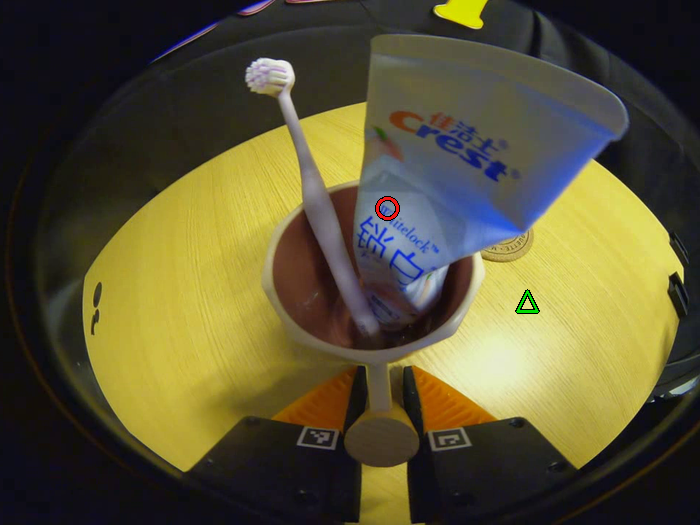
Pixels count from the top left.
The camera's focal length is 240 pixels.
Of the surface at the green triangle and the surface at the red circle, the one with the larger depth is the surface at the green triangle.
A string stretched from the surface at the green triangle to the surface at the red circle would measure 17 cm.
